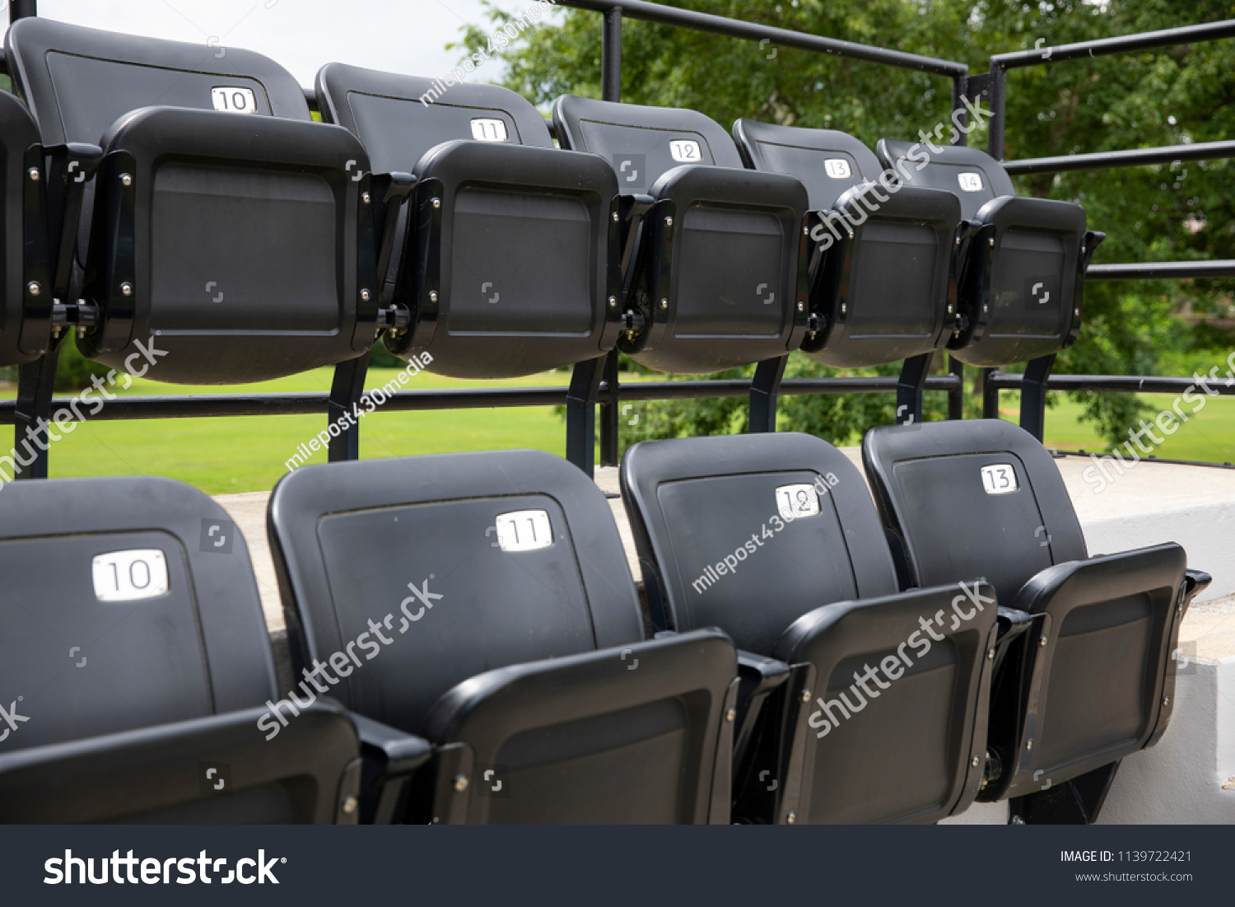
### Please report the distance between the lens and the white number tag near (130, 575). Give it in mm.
1456 mm

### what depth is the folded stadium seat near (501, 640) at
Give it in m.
1.611 m

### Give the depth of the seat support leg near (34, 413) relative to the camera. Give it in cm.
195.6 cm

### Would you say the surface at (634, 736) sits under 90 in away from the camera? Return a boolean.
true

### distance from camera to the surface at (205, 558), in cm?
149.5 cm

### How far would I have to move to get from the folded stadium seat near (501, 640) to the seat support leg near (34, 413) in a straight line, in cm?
72.8 cm

